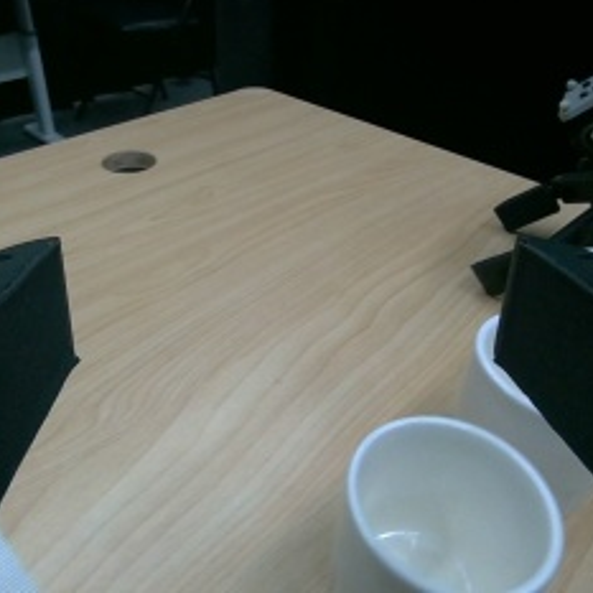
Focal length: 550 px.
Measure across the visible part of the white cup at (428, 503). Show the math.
Real size ~ 6.2 cm
Endpoints: (347, 503), (553, 503)
Apparent size = 553 - 347 = 206 px
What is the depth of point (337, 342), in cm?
32.3
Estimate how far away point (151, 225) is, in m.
0.422
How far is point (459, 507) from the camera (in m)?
0.197
